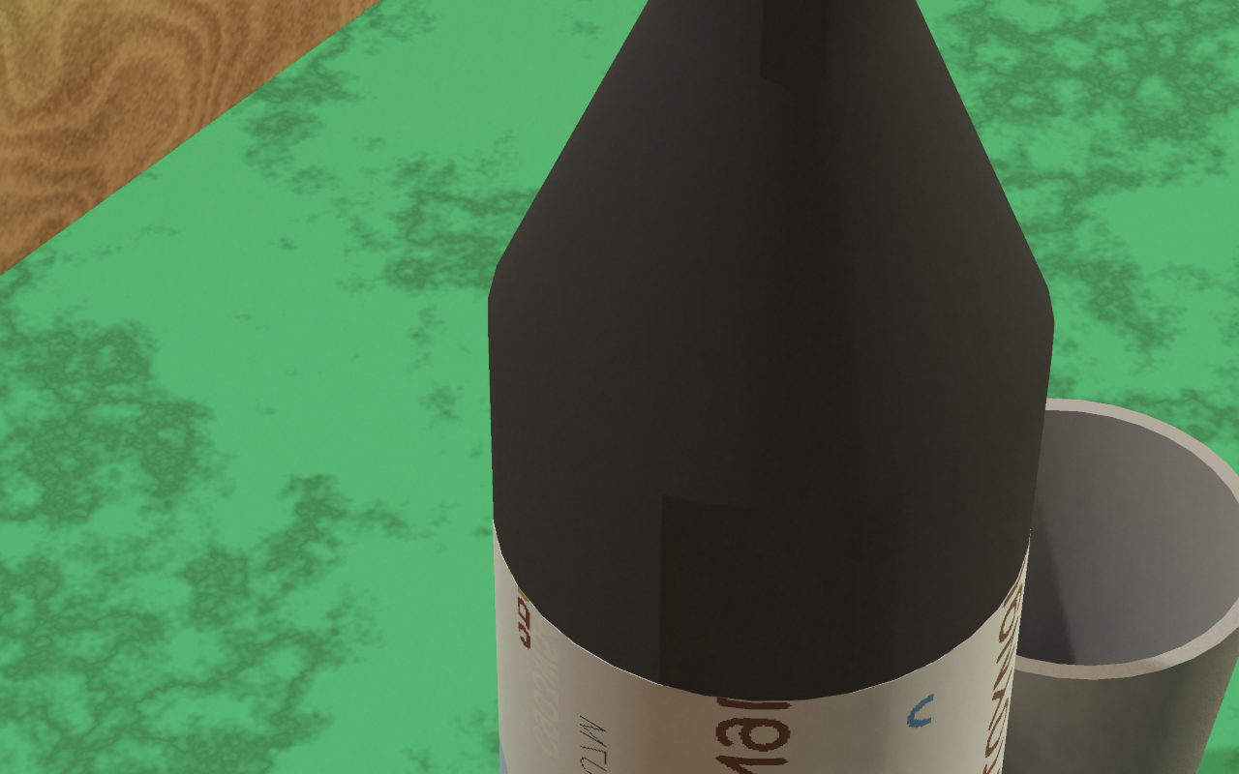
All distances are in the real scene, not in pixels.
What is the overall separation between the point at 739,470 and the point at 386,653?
9.72 inches

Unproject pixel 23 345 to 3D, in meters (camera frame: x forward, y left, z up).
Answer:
(0.725, 0.128, 0.009)

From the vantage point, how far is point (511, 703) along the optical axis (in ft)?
1.592

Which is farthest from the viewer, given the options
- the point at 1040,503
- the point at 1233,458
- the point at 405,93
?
the point at 405,93

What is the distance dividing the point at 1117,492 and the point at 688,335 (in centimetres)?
18.7

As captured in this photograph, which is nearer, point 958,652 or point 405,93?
point 958,652

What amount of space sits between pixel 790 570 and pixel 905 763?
47 mm

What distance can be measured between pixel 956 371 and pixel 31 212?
0.415 m

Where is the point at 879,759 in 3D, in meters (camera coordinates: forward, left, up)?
(0.462, -0.036, -0.051)

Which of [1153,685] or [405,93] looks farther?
[405,93]

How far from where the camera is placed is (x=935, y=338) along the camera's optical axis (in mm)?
423

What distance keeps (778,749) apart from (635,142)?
90 mm

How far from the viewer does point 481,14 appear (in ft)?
2.668

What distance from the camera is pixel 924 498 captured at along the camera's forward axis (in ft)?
1.411

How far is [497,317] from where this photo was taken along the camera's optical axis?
0.447m

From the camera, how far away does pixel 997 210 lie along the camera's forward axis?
1.426 feet

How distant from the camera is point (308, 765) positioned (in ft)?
2.091

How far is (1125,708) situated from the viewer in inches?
21.30

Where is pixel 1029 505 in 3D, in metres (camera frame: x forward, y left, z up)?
(0.460, -0.056, -0.016)

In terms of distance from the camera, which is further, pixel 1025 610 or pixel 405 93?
pixel 405 93

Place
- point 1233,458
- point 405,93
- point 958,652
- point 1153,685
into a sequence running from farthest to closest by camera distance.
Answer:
point 405,93 → point 1233,458 → point 1153,685 → point 958,652

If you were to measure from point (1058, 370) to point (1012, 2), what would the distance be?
0.435 ft

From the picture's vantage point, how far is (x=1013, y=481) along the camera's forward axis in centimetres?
44.5
